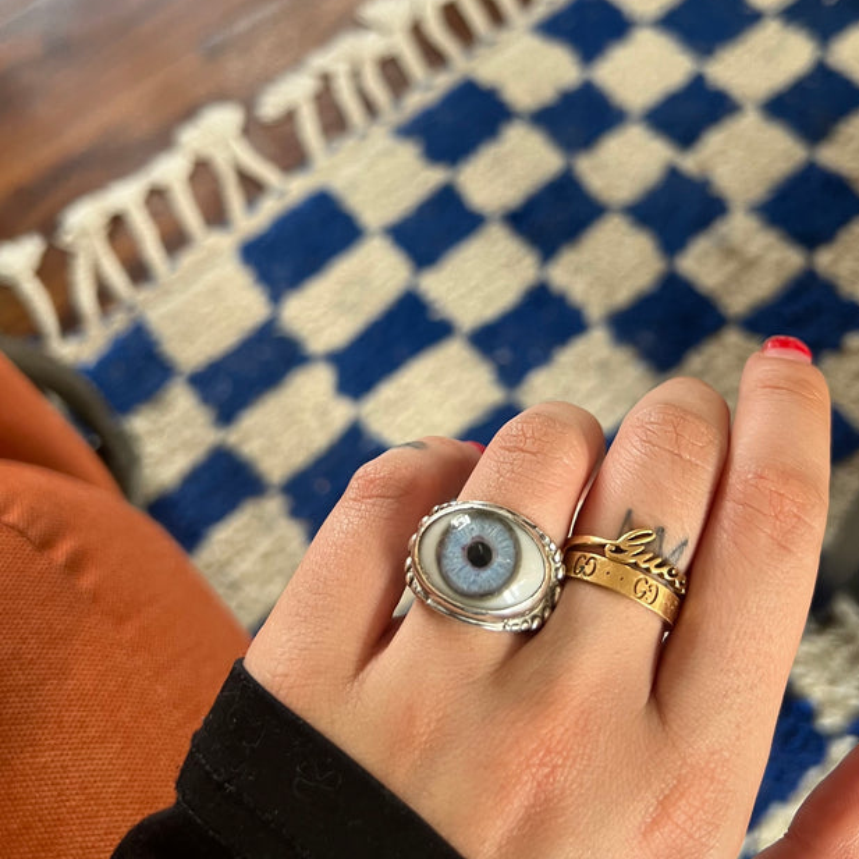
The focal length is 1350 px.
[request] How much is the distance from the surface at (590, 549) to the silver eyeball ring near (485, 565)? Give it in mm. Answer in JSON.
[reply] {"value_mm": 18}
[request] How much is the distance from the surface at (780, 521) to the gold band ring near (634, 556)? Give it in mm. Answer in JSON.
[reply] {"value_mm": 25}
[request] How much is the distance from the surface at (348, 568) to the surface at (756, 659)? Give it in mm. Answer in JSON.
[reply] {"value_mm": 66}
[request] What distance separates the silver eyeball ring near (485, 565) from the camera? Give it in mm. Answer in JSON.
[reply] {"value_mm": 207}
[request] Estimate the distance from the camera to the gold band ring near (634, 556). Give it in mm. Answer in JSON.
[reply] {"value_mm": 211}
[request] Say the depth of the surface at (348, 568). Give it in mm. Answer in JSON.
[reply] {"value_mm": 215}
